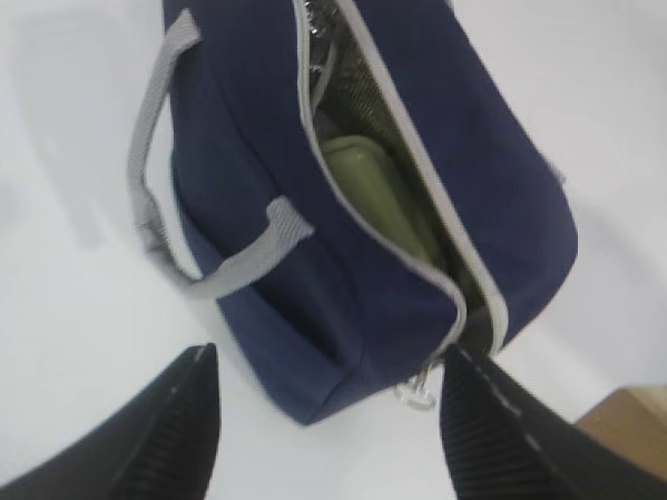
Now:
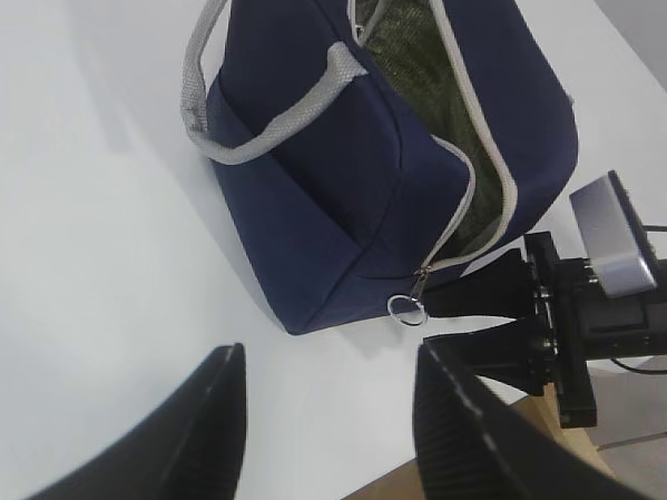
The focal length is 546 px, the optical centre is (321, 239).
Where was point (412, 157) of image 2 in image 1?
[380, 311]
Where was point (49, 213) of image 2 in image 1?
[35, 336]
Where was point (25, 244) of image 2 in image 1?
[16, 377]
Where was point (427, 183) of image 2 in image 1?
[402, 326]
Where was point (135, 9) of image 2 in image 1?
[89, 72]
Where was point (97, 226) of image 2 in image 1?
[85, 340]
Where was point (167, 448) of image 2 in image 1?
on the gripper
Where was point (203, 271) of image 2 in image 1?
hidden
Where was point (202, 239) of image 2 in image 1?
[195, 330]
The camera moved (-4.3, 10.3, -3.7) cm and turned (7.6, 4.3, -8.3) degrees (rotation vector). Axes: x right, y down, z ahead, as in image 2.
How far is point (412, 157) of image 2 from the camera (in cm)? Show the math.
In image 1: (380, 311)
Lens distortion: small
Without the rotation = (380, 311) rotated by (-7.6, -4.3, 8.3) degrees = (323, 391)
Parallax in y = 391 − 157 = 234 px
Pixels from centre = 391 − 239 = 152 px
Depth = (focal length × move down − pixels from centre × move ahead) / parallax = (546 × 10.3 − 152 × (-3.7)) / 234 = (5623.8 − (-562.4)) / 234 = 6186.2 / 234 = 26.4 cm
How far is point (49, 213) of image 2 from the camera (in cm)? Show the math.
In image 1: (35, 336)
Lens distortion: small
Without the rotation = (35, 336) rotated by (-7.6, -4.3, 8.3) degrees = (-46, 370)
Parallax in y = 370 − 213 = 157 px
Pixels from centre = 370 − 239 = 131 px
Depth = (focal length × move down − pixels from centre × move ahead) / parallax = (546 × 10.3 − 131 × (-3.7)) / 157 = (5623.8 − (-484.7)) / 157 = 6108.5 / 157 = 38.9 cm
